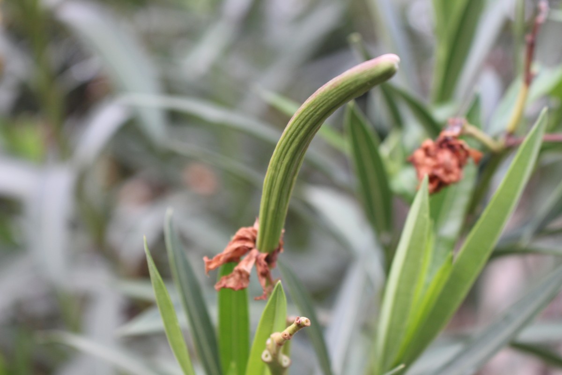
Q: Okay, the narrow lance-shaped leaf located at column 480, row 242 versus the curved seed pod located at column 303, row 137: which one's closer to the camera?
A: The curved seed pod
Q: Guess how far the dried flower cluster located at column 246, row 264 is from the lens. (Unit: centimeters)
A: Roughly 25.2 centimeters
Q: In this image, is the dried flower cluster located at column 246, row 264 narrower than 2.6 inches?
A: Yes
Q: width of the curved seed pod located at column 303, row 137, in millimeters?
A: Roughly 8 millimeters
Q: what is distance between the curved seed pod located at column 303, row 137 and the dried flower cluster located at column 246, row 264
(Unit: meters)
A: Roughly 0.060 meters
